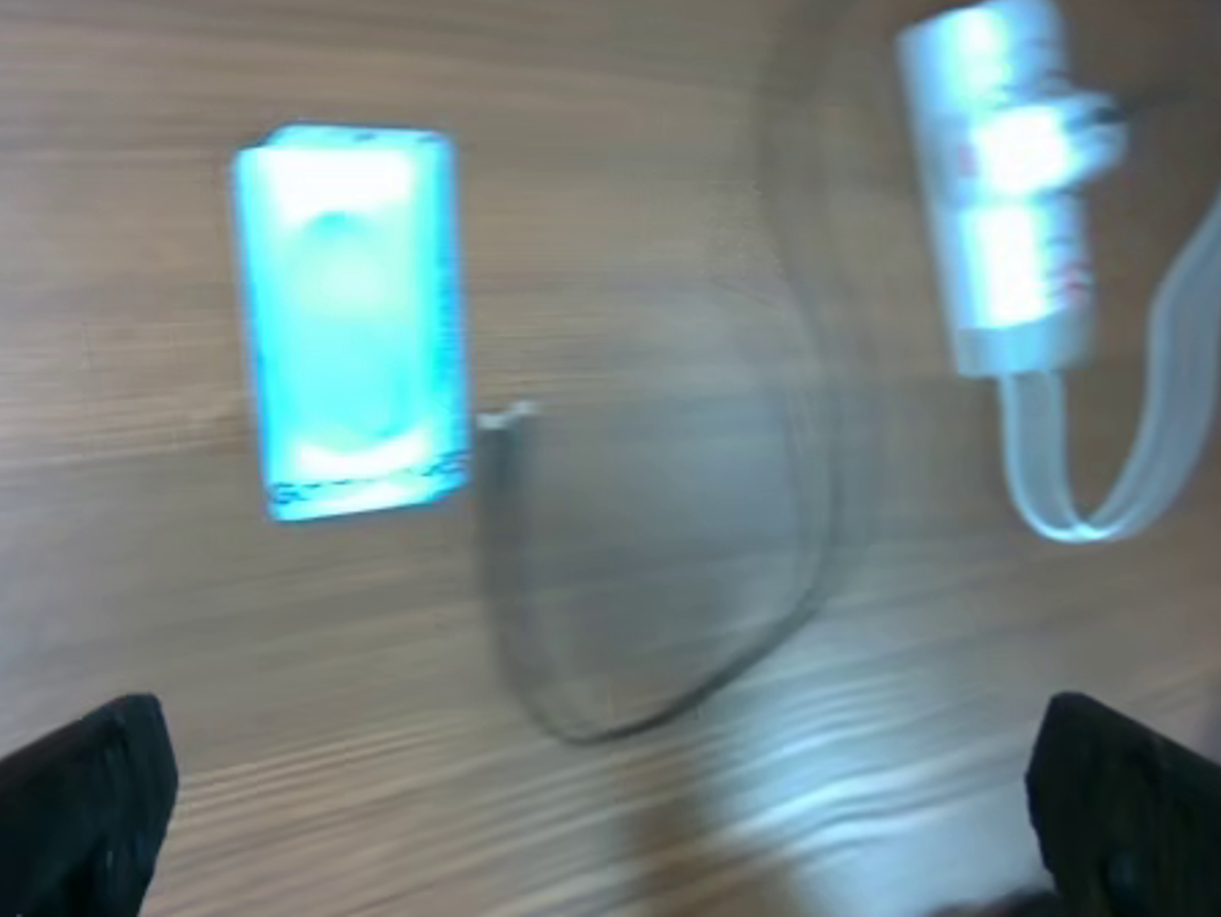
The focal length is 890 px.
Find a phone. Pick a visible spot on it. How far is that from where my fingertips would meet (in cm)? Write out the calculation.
Where the fingertips would meet: pixel (600, 741), depth ≈ 9.5 cm
Phone: pixel (349, 255), depth ≈ 35.1 cm
Forward = object depth − fingertip depth = 35.1 − 9.5 = 25.6 cm
Right of the fingertips ≈ -10.2 cm
Down from the fingertips ≈ -10.2 cm
Total distance = √(forward² + right² + down²) = √(25.6² + (-10.2)² + (-10.2)²) = 29.4 cm
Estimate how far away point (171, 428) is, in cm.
33.0
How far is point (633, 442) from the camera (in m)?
0.422
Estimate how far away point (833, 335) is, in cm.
47.9
